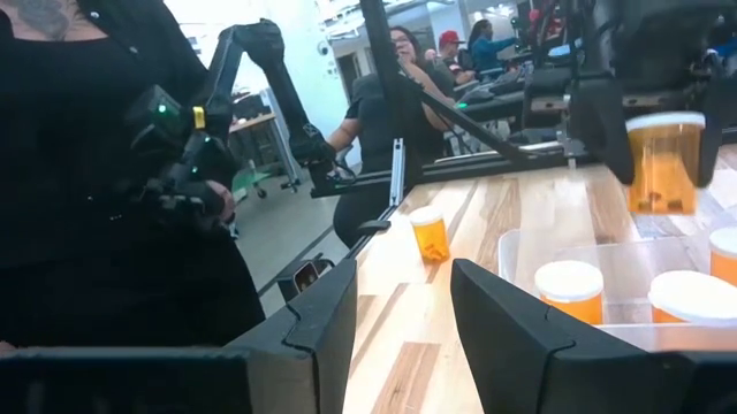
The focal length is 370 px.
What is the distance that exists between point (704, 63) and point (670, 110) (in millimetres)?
36

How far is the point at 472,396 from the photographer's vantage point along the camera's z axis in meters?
0.292

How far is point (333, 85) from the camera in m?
4.451

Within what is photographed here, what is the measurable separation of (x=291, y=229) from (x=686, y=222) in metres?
3.157

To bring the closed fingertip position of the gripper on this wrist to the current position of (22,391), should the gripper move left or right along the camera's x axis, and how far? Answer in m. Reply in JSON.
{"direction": "left", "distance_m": 0.044}

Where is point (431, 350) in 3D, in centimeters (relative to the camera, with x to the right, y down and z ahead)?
(5.7, 13.2, 34.9)

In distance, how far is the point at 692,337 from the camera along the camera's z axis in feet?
0.698

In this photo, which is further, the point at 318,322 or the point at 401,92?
the point at 401,92

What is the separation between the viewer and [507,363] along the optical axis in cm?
7.2

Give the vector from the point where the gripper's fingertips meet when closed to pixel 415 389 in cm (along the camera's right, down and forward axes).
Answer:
(2.8, 13.3, 20.4)

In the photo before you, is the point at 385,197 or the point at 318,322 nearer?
the point at 318,322

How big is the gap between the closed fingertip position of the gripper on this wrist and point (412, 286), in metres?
0.358

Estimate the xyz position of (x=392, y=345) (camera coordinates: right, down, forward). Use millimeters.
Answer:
(22, 136, 371)

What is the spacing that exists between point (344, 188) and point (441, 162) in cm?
24.2

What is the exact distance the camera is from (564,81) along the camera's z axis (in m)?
0.291

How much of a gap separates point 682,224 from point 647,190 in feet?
0.754

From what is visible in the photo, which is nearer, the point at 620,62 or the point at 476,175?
the point at 620,62

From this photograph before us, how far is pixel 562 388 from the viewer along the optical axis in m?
0.055

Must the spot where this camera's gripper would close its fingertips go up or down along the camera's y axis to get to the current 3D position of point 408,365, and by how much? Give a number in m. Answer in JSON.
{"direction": "down", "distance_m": 0.125}

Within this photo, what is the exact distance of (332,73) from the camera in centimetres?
440.0

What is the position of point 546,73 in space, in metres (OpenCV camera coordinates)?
(0.139, -0.107, 0.293)

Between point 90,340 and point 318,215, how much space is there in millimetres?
3143

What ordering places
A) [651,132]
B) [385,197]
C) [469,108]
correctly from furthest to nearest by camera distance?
[469,108] → [385,197] → [651,132]

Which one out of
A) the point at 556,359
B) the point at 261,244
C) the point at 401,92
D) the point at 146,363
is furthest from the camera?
the point at 261,244

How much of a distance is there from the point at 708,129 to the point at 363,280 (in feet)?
1.242

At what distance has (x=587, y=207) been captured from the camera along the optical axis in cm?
51.8

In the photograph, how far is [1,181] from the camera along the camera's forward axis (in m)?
0.339
